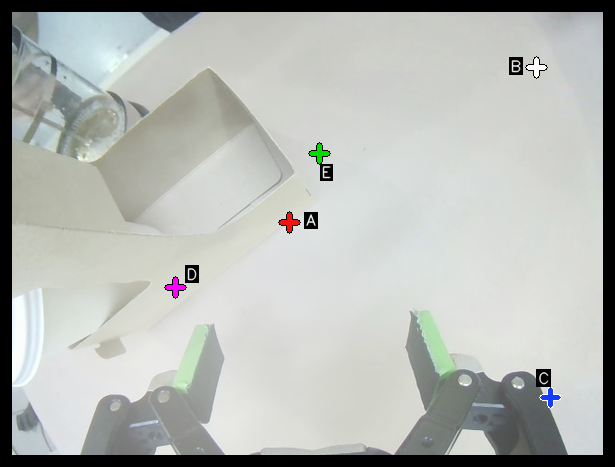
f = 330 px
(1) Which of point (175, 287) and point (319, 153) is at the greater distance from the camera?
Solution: Probably point (319, 153).
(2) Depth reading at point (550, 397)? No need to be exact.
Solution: It's roughly 0.20 m from the lens.
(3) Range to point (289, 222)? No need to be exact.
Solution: It's about 0.25 m away.
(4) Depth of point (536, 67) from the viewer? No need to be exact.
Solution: Maybe 0.23 m.
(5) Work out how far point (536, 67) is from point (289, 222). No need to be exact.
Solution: About 0.27 m apart.
